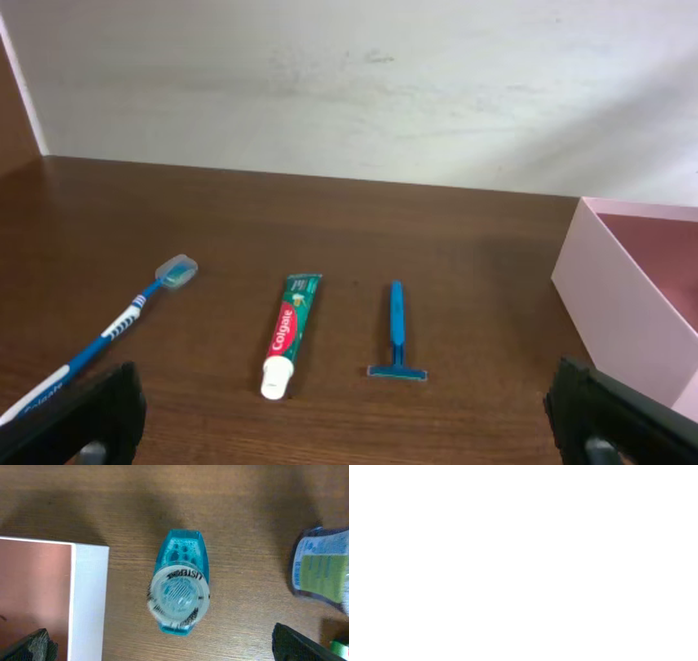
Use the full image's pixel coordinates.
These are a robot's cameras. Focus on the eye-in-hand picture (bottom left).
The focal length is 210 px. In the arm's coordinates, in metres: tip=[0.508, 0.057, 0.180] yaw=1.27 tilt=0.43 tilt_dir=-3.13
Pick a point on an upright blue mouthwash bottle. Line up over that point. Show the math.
Upright blue mouthwash bottle: pixel (179, 589)
Where the gripper would land: (172, 587)
Gap right in the image ≈ 0.011 m
Gap up in the image ≈ 0.021 m
Image right, in the arm's axes = (cos(yaw), sin(yaw)) = (cos(1.27), sin(1.27)) = (0.296, 0.955)
Image up, in the arm's axes = (-sin(yaw), cos(yaw)) = (-0.955, 0.296)
Move = gap right · image right + gap up · image up = 0.011 · (0.296, 0.955) + 0.021 · (-0.955, 0.296) = (-0.017, 0.017) m
New position = tip + move = (0.508, 0.057) + (-0.017, 0.017) = (0.491, 0.074) m
Distance to move = √((-0.017)² + 0.017²) = 0.024 m
Lined up to begin with (within 0.02 m)? 0.024 ≥ 0.02, so no
